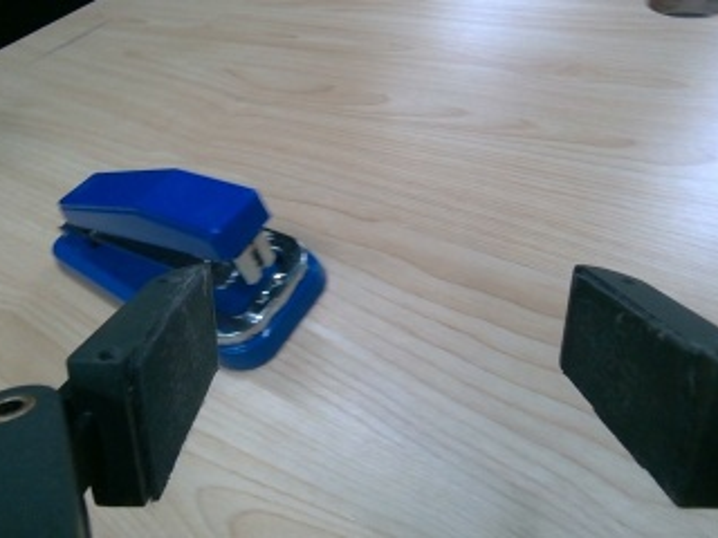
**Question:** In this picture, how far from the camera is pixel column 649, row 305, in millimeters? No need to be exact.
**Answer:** roughly 79 millimeters

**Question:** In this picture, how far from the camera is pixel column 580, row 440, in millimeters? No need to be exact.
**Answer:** roughly 145 millimeters

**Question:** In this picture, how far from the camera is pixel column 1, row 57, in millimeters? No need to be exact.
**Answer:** roughly 448 millimeters

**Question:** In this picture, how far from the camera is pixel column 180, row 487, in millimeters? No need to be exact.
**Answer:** roughly 155 millimeters

